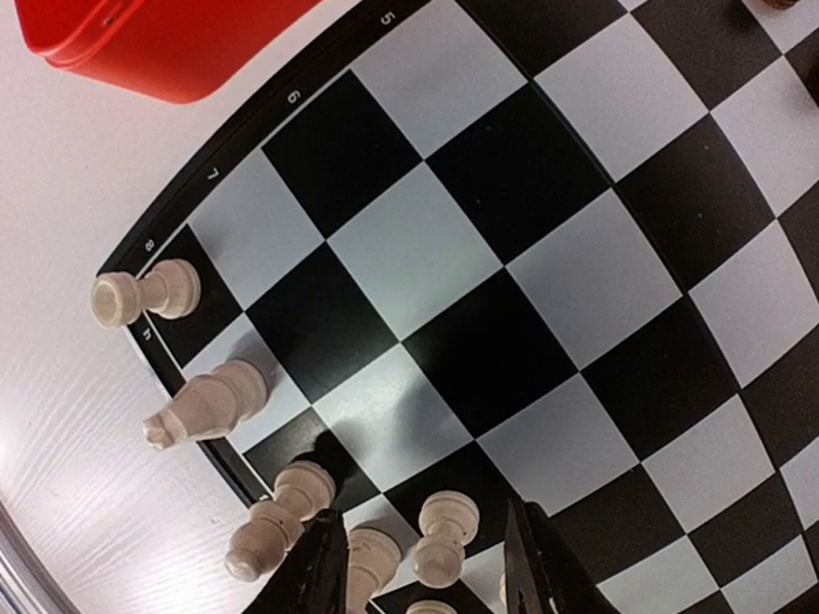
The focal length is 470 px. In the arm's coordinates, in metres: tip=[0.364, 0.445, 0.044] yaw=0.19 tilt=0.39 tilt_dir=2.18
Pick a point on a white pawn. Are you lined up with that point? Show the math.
White pawn: pixel (443, 539)
Spot straight below the gripper: (442, 475)
Gap right in the picture ≈ 0.002 m
Gap up in the picture ≈ -0.010 m
Picture right, in the arm's axes = (cos(yaw), sin(yaw)) = (cos(0.19), sin(0.19)) = (0.982, 0.189)
Picture up, in the arm's axes = (-sin(yaw), cos(yaw)) = (-0.189, 0.982)
Move = gap right · picture right + gap up · picture up = 0.002 · (0.982, 0.189) + (-0.010) · (-0.189, 0.982) = (0.004, -0.009) m
Goal = tip + move = (0.364, 0.445) + (0.004, -0.009) = (0.368, 0.436) m
Length of the move = √(0.004² + (-0.009)²) = 0.010 m
Lined up (within 0.02 m)? 0.010 < 0.02, so yes
